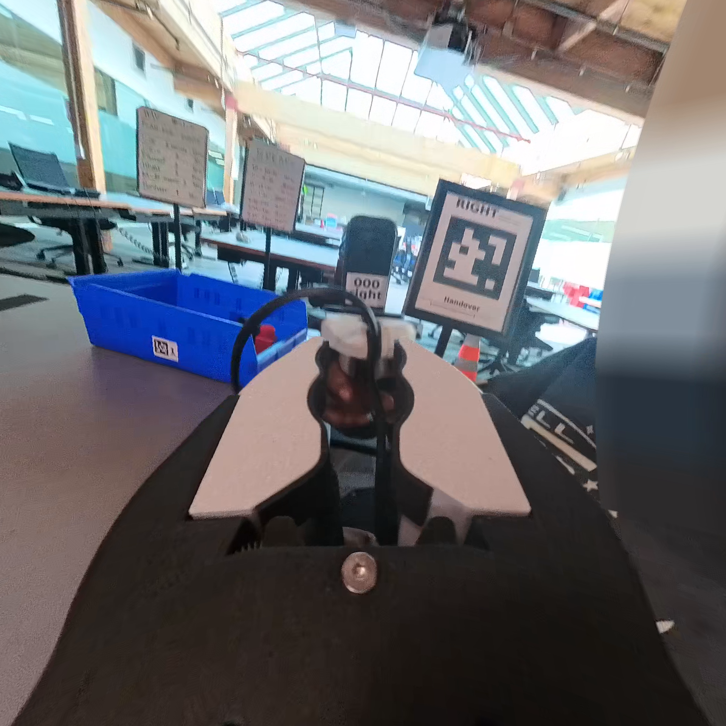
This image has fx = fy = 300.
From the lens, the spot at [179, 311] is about 414 millimetres away.
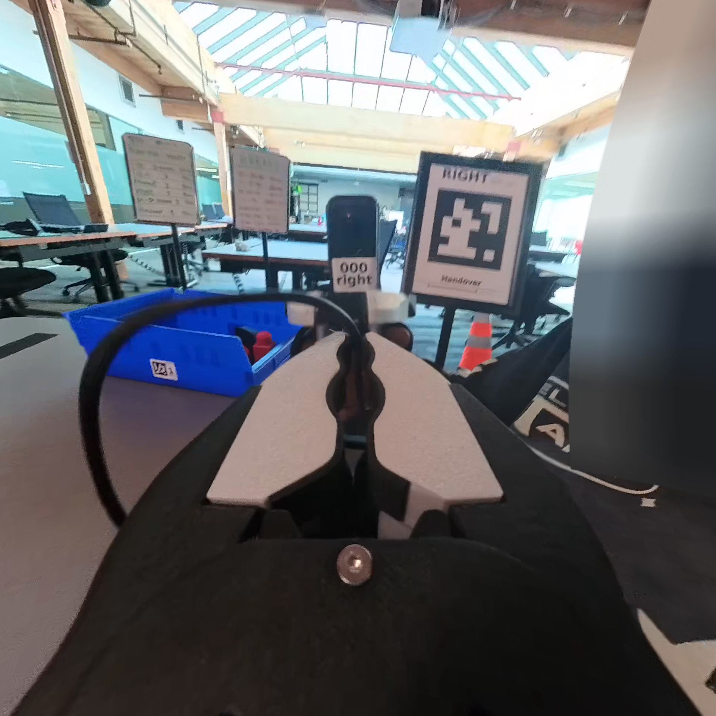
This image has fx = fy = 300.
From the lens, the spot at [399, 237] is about 4650 millimetres away.
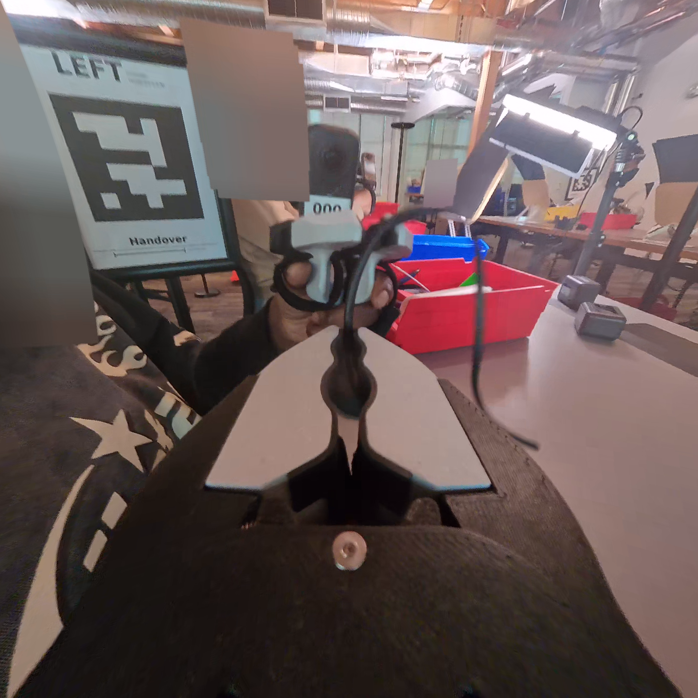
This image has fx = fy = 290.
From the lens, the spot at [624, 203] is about 2503 millimetres away.
